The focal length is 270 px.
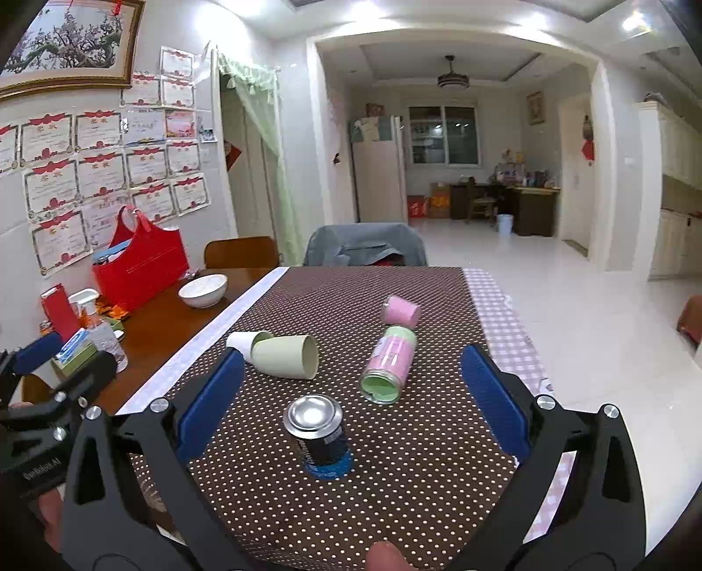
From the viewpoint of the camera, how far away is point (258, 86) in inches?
70.10

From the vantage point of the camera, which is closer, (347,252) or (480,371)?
(480,371)

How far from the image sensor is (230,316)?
67.6cm

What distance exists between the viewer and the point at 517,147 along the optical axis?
13.081 feet

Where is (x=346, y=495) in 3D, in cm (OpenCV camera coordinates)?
(-0.7, 26.7, 24.4)

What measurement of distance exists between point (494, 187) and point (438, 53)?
2.462 metres

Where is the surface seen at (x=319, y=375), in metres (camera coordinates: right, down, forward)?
(-0.057, 0.183, 0.457)

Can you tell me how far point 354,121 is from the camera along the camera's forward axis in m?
3.728

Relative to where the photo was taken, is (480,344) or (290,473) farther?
(480,344)

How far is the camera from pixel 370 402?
391 mm

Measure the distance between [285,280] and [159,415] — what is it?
0.834 meters

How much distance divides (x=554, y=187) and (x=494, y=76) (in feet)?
7.076

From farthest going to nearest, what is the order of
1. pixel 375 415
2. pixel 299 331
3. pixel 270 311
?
pixel 270 311
pixel 299 331
pixel 375 415

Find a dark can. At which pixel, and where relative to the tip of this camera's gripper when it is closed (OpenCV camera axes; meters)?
(318, 433), offset (-0.034, 0.123, 0.106)

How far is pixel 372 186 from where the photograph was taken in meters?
3.883

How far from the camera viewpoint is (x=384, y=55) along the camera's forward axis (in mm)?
2836

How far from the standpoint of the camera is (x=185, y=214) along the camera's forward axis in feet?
4.161

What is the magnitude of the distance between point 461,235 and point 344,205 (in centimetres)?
170.1
